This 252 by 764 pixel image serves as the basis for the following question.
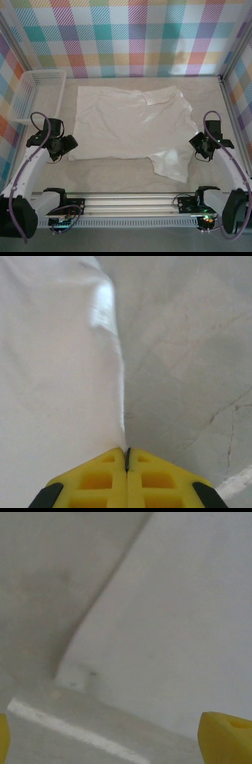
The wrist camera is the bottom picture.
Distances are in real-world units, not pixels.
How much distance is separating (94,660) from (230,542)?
0.435 feet

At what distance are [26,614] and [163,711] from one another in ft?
0.411

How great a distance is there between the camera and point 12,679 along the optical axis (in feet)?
0.536

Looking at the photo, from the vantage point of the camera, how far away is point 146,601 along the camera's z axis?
18.1cm

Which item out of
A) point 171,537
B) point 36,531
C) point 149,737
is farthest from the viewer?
point 149,737

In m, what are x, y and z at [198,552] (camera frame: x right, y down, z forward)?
(0.051, -0.062, 0.186)

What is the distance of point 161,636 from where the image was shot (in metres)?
0.190

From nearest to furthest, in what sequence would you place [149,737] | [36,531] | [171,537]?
1. [36,531]
2. [171,537]
3. [149,737]

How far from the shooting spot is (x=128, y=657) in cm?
18.5

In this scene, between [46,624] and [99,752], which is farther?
[99,752]

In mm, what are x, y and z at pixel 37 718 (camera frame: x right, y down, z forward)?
(-61, 56, 173)

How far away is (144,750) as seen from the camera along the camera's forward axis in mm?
204

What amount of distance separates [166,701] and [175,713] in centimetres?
1.3

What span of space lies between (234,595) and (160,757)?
0.459 ft

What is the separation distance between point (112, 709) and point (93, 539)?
12.0 cm

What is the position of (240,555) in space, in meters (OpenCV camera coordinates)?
(0.086, -0.062, 0.197)

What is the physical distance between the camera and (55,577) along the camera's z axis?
0.524ft

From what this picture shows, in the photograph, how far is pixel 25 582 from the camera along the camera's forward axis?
0.155 m

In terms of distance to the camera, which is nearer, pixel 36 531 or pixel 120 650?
pixel 36 531

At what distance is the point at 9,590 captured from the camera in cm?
15.3

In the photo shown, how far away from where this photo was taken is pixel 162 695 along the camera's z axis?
19.9cm

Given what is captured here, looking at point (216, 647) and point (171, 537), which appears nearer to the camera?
point (171, 537)

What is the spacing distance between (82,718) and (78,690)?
2.2 centimetres
